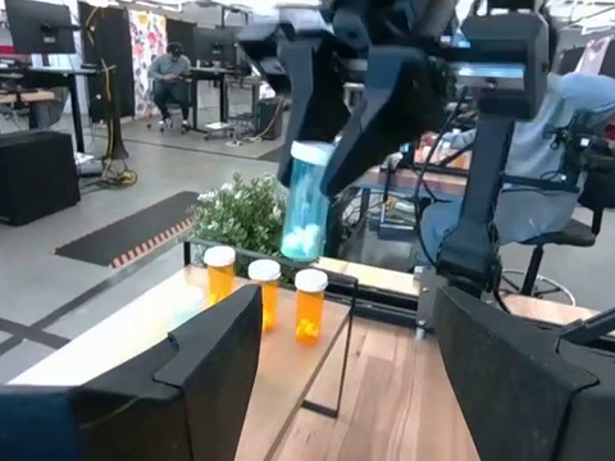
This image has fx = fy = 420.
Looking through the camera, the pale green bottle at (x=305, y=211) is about 21.1 cm away.
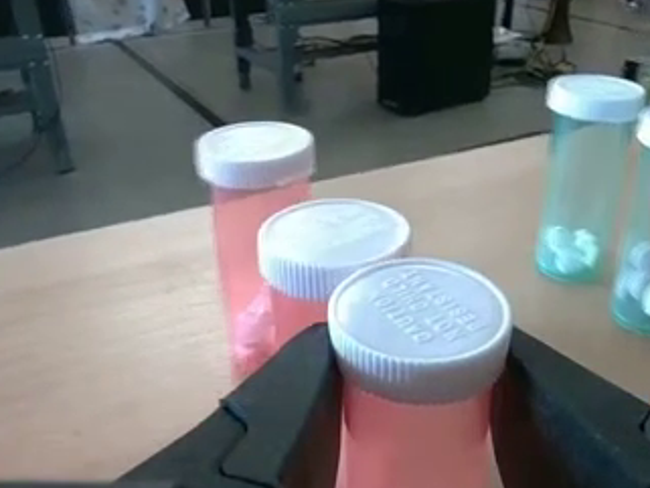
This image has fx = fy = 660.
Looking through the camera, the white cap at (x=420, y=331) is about 9.2 cm away.
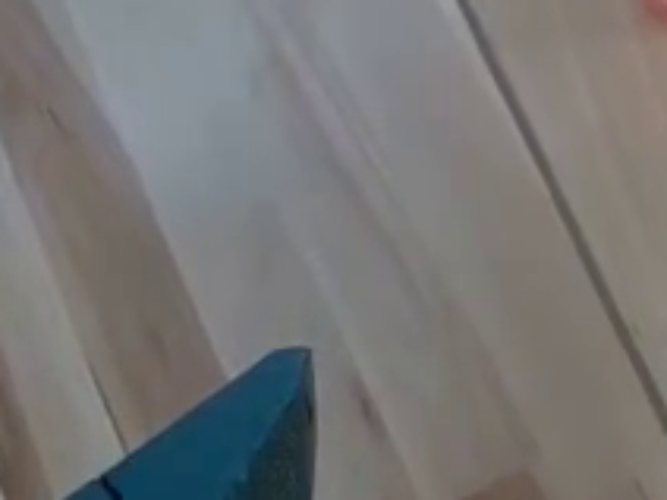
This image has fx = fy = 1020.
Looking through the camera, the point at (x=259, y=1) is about 40.4 cm away.
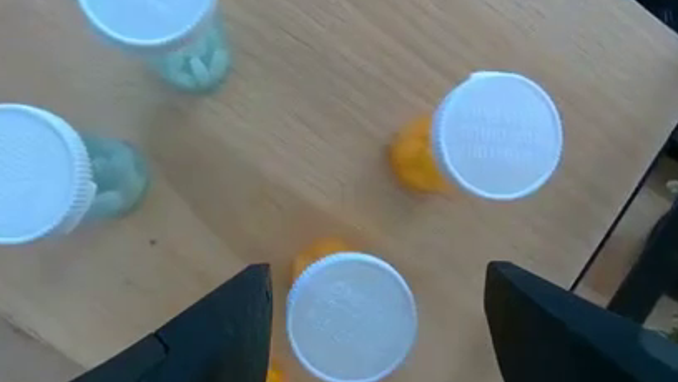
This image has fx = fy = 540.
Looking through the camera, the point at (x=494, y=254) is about 17.4 cm away.
